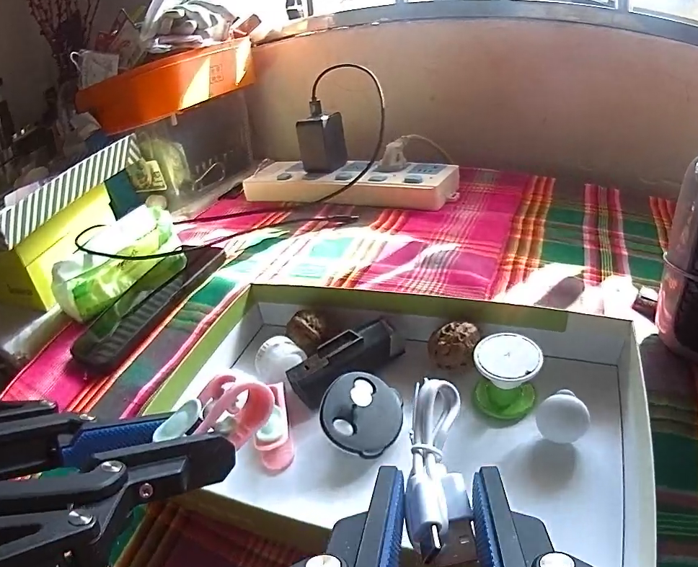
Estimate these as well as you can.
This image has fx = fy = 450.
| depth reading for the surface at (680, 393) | 0.194 meters |
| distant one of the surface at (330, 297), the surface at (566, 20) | the surface at (566, 20) |
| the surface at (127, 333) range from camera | 0.343 meters |
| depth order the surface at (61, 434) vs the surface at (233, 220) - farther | the surface at (233, 220) |
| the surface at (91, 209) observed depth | 0.480 meters |
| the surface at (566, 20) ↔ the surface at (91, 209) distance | 0.595 meters |
